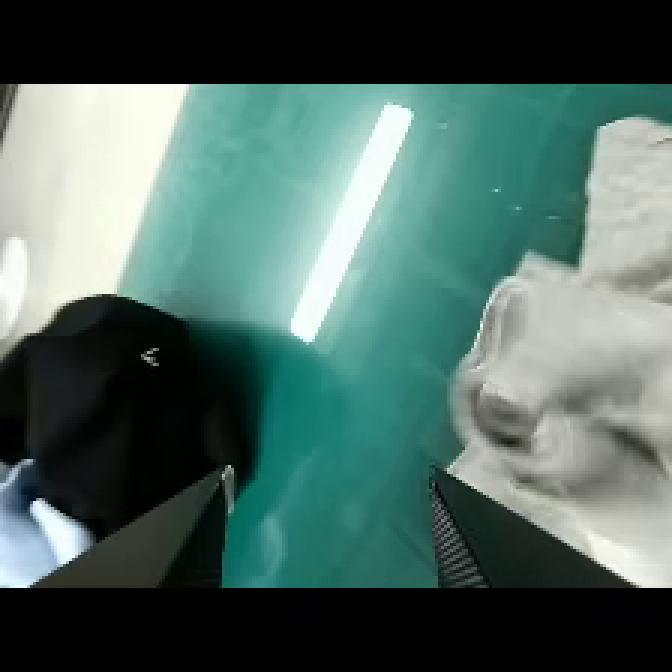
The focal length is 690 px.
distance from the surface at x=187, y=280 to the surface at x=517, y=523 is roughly 39.1cm
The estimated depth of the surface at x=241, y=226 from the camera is 44.1cm.
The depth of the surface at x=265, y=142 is 42.8cm.
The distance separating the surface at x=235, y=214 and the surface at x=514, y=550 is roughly 36.4cm.
